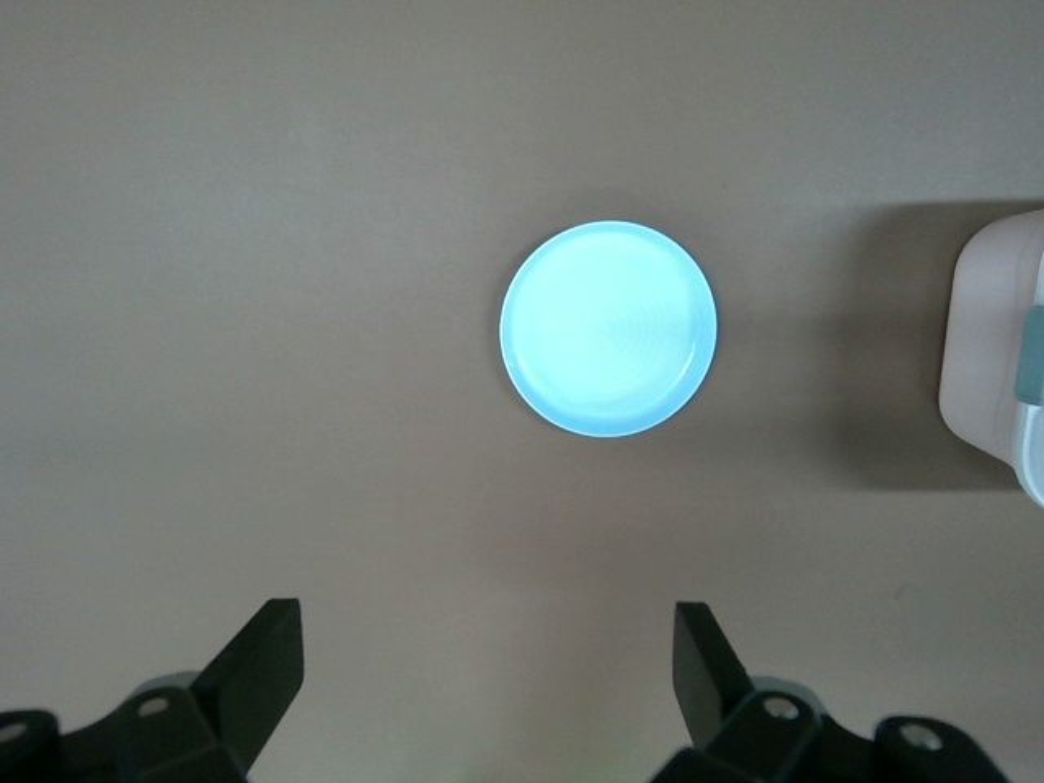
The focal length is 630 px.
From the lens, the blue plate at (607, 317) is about 556 millimeters away.
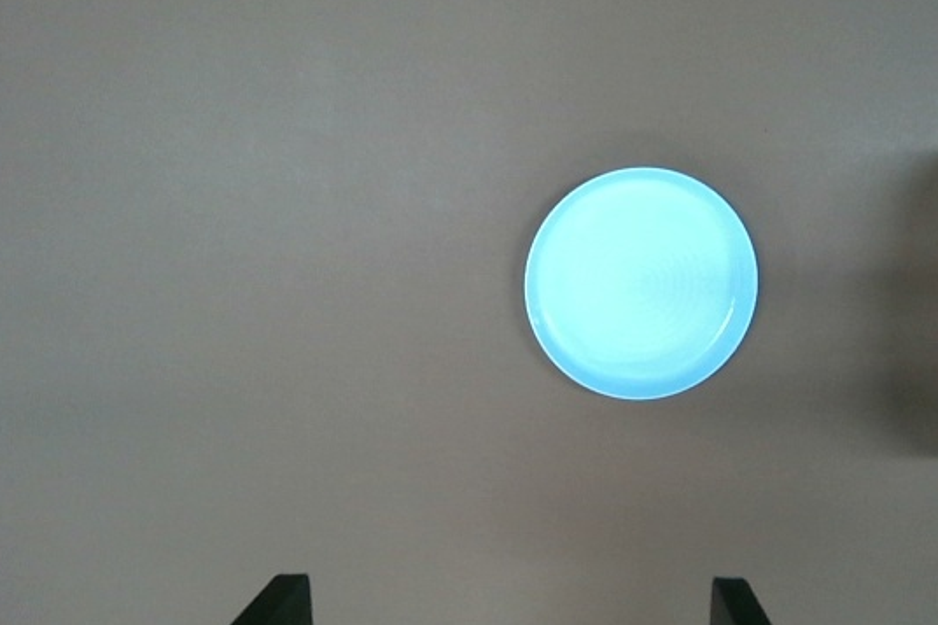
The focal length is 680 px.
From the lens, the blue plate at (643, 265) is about 554 millimeters away.
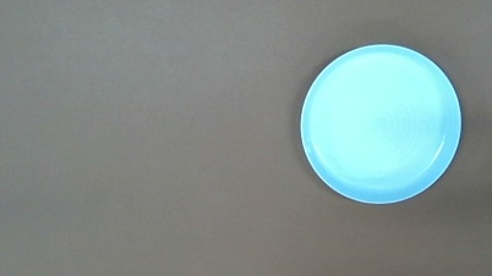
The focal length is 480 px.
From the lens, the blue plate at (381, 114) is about 563 millimeters away.
